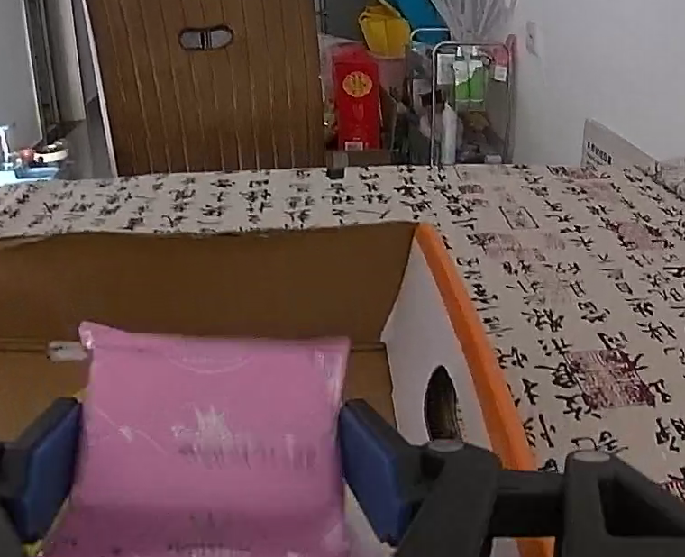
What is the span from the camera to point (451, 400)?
0.777ft

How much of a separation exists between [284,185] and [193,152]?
58.8 cm

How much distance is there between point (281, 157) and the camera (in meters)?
1.160

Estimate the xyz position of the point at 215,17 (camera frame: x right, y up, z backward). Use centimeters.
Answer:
(-20.5, 44.5, -106.9)

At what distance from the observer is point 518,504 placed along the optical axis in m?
0.091

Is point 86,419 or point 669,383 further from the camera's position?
point 669,383

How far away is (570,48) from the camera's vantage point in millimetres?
1530

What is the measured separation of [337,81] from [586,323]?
1601mm

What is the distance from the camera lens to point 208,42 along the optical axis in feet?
3.504

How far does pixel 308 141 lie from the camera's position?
116.6 centimetres

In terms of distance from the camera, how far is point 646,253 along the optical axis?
451 mm

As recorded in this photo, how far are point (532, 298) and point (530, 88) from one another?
5.240 feet

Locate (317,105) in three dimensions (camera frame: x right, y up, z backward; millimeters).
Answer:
(-38, 299, -1142)

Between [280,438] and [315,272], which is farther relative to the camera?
[315,272]

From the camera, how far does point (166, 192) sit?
1.834 ft

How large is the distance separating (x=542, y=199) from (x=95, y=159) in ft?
9.925
